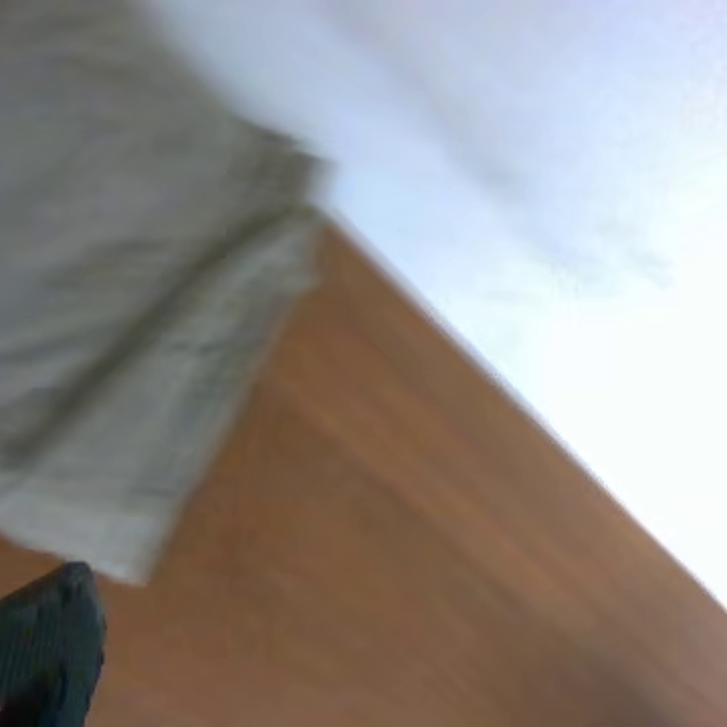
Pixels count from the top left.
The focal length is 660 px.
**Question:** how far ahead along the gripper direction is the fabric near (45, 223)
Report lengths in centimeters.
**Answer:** 25.7 cm.

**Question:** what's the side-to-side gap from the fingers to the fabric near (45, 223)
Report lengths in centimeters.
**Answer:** Left by 19.1 cm.

